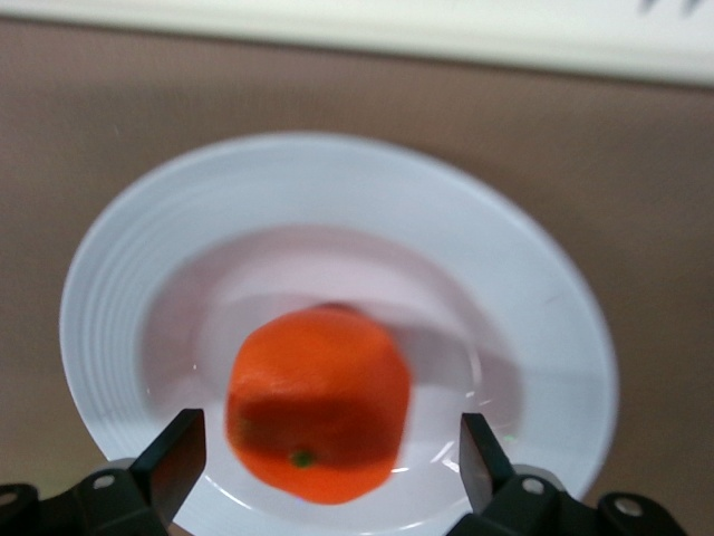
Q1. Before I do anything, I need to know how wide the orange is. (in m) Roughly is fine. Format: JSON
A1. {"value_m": 0.06}

